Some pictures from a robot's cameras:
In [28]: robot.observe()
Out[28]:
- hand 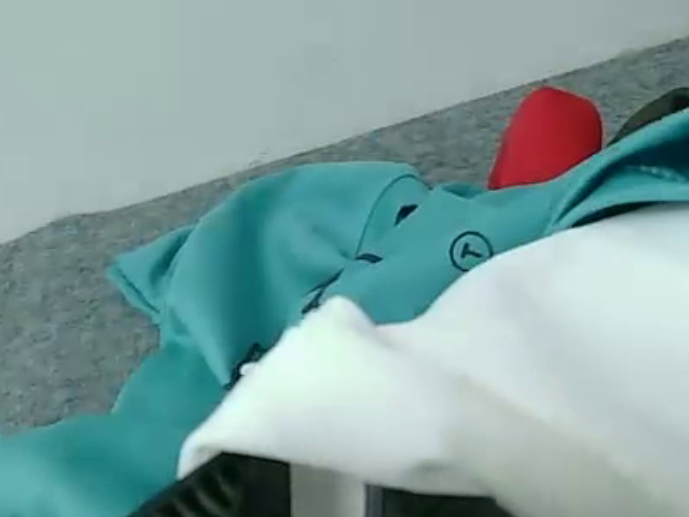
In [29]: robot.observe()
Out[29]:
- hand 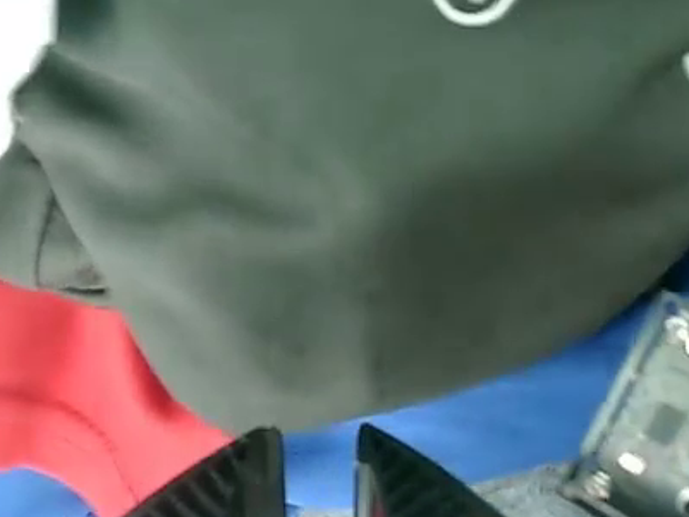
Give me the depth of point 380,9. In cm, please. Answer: around 11.9 centimetres
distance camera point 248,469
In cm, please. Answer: around 11.6 centimetres
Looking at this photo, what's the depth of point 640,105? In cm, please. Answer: around 13.0 centimetres
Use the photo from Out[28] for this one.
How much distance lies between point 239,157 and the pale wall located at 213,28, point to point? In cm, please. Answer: around 6.5 centimetres
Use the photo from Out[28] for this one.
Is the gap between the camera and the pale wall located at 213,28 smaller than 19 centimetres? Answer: no
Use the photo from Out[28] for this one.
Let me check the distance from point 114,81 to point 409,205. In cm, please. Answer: around 15.7 centimetres
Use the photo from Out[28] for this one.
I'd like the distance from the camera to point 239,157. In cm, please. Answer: around 39.5 centimetres
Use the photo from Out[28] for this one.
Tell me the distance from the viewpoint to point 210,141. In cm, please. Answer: around 38.7 centimetres
